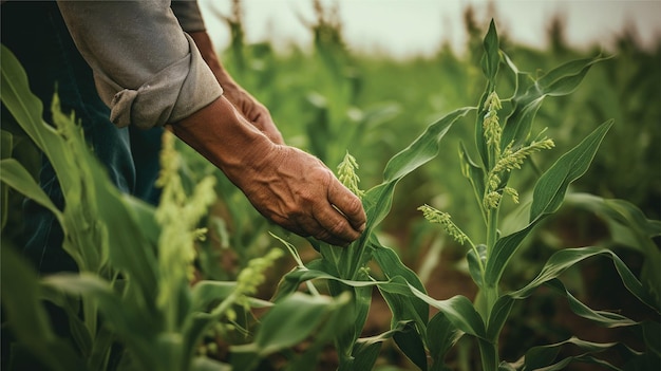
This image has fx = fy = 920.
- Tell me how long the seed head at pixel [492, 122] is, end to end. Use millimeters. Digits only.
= 75
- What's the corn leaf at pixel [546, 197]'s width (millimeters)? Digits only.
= 36
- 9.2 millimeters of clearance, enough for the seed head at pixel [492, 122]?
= Nope
